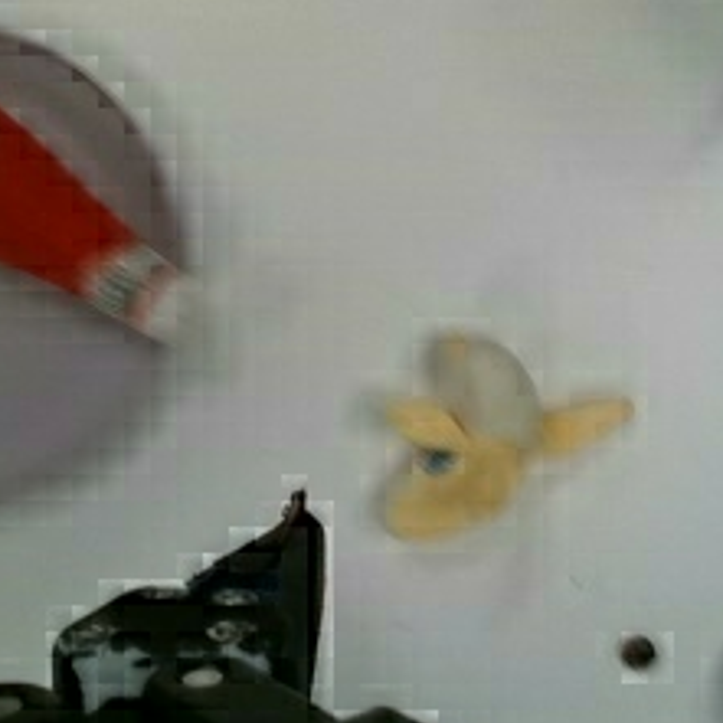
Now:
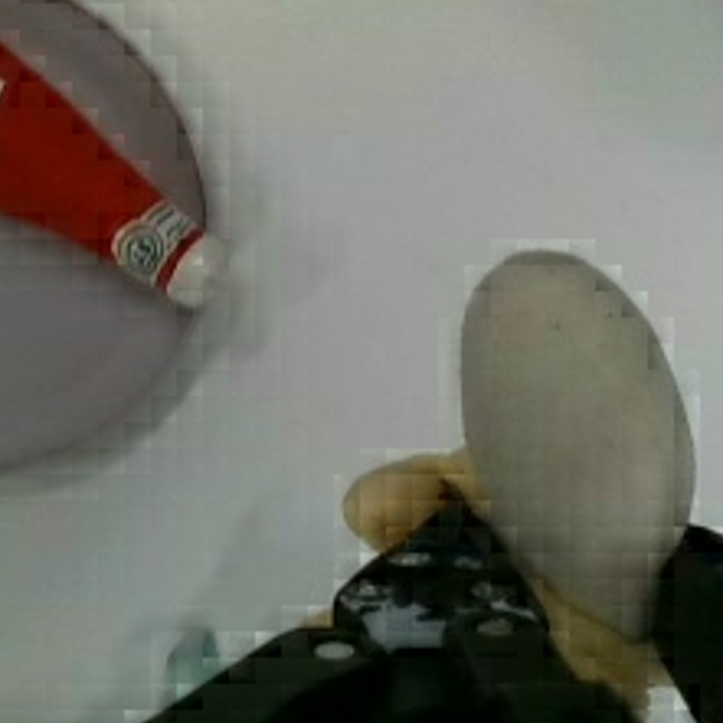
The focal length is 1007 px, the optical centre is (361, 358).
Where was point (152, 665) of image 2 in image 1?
hidden
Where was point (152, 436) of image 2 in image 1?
[127, 463]
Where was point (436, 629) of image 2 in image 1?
on the gripper
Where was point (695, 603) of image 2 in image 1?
on the gripper
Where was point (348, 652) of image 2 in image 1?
on the gripper
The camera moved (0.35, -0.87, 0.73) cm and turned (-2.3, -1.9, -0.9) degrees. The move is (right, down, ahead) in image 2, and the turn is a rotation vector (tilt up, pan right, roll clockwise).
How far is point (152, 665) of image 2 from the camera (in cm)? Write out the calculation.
Same point in image 1: hidden, so can't triangulate
Depth by eye ≈ 49.4 cm
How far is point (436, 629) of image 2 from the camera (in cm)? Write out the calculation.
Same point in image 1: it moves with the camera, so can't triangulate
Depth by eye ≈ 11.6 cm
